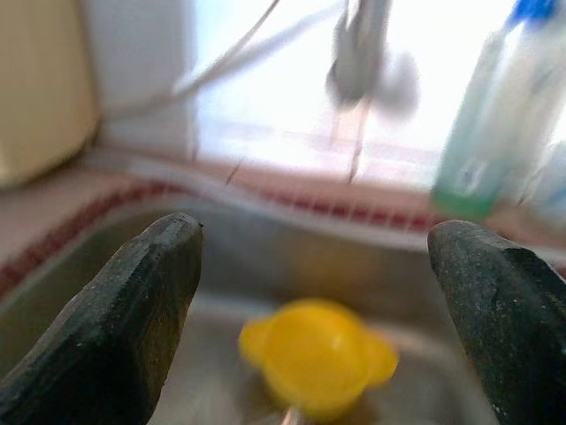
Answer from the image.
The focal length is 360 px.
<question>Estimate the camera's range to the point at (379, 397).
A) 13 in
B) 28 in
C) 3 in
D) 6 in</question>
<answer>A</answer>
<question>Estimate the camera's range to the point at (255, 221).
A) 7 in
B) 56 in
C) 28 in
D) 14 in</question>
<answer>D</answer>
<question>Estimate the camera's range to the point at (527, 231).
A) 5 in
B) 13 in
C) 8 in
D) 3 in</question>
<answer>B</answer>
<question>Estimate the camera's range to the point at (508, 252).
A) 4 in
B) 2 in
C) 3 in</question>
<answer>C</answer>
<question>Estimate the camera's range to the point at (87, 70).
A) 15 in
B) 8 in</question>
<answer>A</answer>
<question>Estimate the camera's range to the point at (286, 339).
A) 29 in
B) 43 in
C) 14 in
D) 20 in</question>
<answer>C</answer>
